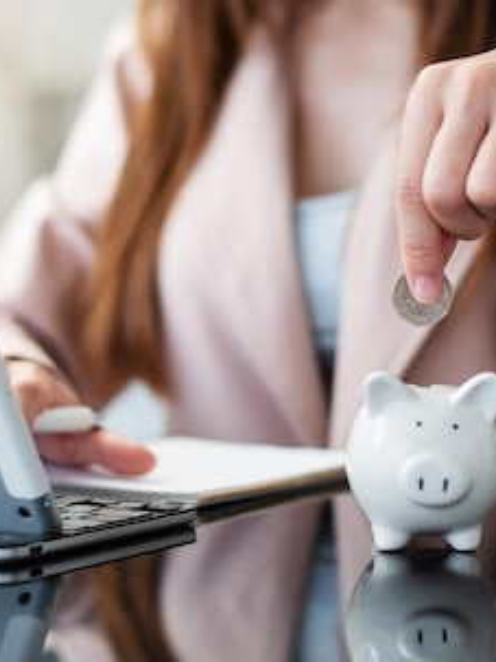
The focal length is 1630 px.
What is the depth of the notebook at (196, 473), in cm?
102.4
